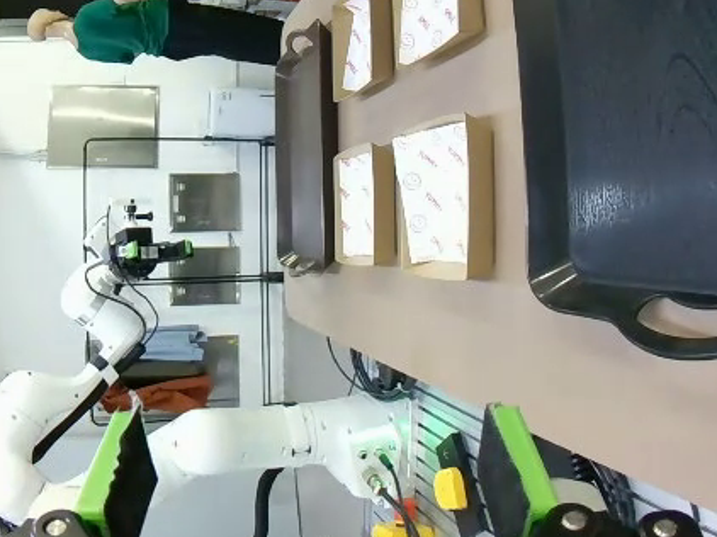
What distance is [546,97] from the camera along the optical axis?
16.68 inches

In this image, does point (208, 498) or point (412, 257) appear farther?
point (208, 498)

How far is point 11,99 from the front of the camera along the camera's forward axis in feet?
12.32

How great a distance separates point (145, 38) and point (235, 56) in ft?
1.60

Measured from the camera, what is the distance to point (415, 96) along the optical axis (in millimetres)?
640

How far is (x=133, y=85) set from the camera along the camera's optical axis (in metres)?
4.03

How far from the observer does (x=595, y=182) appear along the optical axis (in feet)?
1.29

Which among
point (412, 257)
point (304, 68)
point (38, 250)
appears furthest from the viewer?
point (38, 250)

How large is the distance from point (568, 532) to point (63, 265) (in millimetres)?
4337

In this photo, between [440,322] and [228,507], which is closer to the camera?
[440,322]

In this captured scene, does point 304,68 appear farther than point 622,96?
Yes

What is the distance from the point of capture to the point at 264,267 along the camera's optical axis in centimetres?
438.9

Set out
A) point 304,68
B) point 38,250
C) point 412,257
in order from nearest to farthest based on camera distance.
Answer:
point 412,257
point 304,68
point 38,250

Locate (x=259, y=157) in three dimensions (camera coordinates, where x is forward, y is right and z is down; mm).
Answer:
(4348, -710, -801)

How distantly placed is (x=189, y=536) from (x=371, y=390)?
3734mm

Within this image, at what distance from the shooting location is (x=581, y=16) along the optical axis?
38.7cm

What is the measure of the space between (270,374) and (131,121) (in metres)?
2.08

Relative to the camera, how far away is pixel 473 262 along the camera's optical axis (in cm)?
52.4

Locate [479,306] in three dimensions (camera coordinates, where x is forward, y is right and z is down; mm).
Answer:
(542, 108, 34)

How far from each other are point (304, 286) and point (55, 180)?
352.4 centimetres

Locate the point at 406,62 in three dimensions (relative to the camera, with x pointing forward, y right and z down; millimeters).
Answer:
(615, 52, -213)

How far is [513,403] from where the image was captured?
49.3 centimetres

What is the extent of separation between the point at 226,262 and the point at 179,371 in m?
0.86
